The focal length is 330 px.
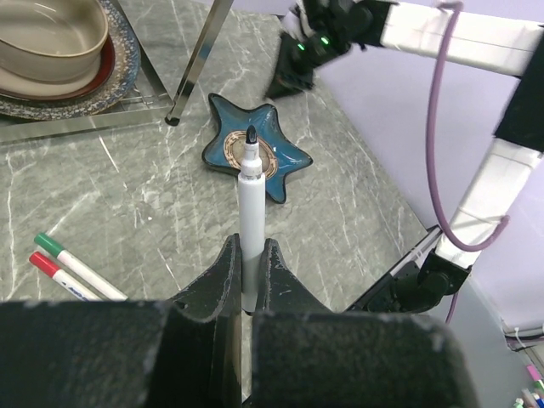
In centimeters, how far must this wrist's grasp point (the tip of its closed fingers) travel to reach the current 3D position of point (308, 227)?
44.3

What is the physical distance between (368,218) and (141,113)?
1.545 ft

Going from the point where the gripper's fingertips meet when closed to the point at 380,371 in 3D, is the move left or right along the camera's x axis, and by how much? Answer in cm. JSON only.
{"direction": "right", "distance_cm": 1.6}

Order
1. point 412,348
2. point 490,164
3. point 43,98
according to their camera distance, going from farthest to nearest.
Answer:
point 490,164 → point 43,98 → point 412,348

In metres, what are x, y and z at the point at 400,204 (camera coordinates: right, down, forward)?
(0.307, -0.004, 0.784)

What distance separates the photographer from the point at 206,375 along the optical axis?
0.056 m

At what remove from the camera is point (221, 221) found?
495 millimetres

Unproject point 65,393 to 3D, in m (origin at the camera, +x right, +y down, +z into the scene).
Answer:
(-0.019, 0.017, 0.030)

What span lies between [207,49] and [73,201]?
0.253 metres

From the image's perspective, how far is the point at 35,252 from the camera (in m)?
0.351

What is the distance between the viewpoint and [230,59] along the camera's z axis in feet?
2.302

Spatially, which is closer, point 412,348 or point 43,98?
point 412,348

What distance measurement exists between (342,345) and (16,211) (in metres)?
0.434

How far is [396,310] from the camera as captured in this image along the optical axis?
0.583 m

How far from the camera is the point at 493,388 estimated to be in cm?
63.9

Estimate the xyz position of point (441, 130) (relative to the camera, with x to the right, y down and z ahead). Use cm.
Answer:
(38.9, -17.3, 75.4)

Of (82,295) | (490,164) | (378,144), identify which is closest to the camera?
(82,295)

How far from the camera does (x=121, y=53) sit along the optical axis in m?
0.489

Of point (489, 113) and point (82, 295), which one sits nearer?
point (82, 295)

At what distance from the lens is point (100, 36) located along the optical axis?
1.353 feet

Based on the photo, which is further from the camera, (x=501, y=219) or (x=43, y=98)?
(x=501, y=219)

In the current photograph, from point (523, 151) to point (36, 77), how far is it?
58.4 centimetres

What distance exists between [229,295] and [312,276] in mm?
466

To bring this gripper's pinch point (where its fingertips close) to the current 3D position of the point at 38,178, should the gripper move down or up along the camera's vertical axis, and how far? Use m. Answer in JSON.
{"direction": "up", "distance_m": 0.051}

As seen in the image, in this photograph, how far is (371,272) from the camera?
61.7 cm

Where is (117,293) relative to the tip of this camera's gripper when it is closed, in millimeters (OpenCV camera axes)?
(-164, 79, 218)

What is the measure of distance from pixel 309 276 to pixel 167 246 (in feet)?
0.755
